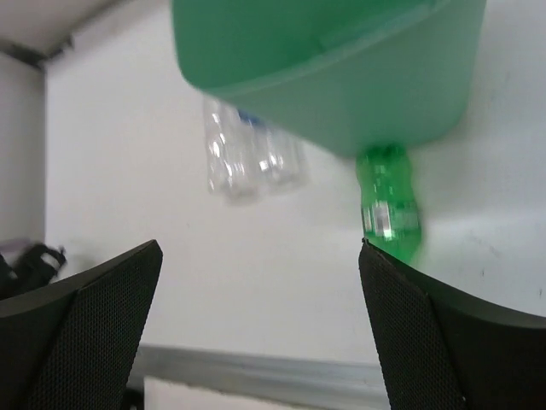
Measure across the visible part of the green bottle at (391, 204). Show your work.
Real span ≈ 5.8 cm
Endpoints: (361, 210), (415, 201)
Span in the image = √((415 − 361)² + (210 − 201)²) = 55 px
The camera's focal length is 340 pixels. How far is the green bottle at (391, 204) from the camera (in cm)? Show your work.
Depth = focal length × real span ÷ span in the image = 340 × 5.8 ÷ 55 = 35.9 cm
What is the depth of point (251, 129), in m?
0.514
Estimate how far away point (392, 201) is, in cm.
35.6
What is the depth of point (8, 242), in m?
0.788
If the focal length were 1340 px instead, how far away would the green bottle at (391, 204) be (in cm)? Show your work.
Depth = focal length × real span ÷ span in the image = 1340 × 5.8 ÷ 55 = 141.3 cm
